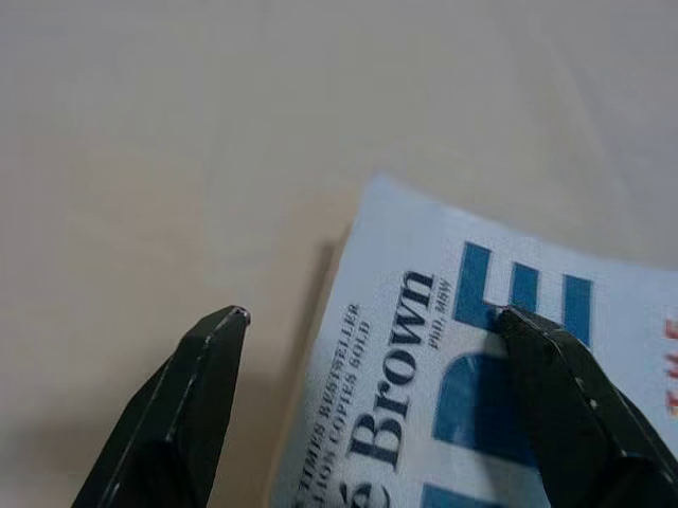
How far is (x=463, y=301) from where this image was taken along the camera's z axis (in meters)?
0.114

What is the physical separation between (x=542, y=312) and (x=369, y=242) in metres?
0.052

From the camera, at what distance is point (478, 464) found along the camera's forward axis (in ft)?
0.310

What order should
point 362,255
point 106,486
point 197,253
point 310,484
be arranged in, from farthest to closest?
point 197,253
point 362,255
point 310,484
point 106,486

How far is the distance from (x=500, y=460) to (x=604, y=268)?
0.072m

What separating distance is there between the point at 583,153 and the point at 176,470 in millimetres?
228

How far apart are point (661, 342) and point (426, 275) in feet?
0.235

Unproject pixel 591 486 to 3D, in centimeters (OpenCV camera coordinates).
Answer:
(4.1, 3.9, 7.0)

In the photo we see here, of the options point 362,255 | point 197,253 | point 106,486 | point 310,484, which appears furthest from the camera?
point 197,253

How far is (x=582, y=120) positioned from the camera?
239mm

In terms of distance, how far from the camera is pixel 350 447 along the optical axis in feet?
0.320

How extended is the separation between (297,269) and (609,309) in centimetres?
10.1

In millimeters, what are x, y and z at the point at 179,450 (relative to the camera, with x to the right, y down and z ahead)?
(-25, 31, 67)

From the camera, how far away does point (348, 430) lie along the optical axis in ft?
0.326

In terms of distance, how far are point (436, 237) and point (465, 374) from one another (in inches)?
1.53

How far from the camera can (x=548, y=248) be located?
0.136m

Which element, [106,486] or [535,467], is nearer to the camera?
[106,486]

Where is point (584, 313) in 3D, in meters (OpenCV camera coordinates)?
(0.068, 0.017, 0.120)

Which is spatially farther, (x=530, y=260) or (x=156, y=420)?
(x=530, y=260)

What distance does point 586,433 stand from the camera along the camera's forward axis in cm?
7.1

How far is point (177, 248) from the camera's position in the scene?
0.524 feet

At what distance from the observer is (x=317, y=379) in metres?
0.100
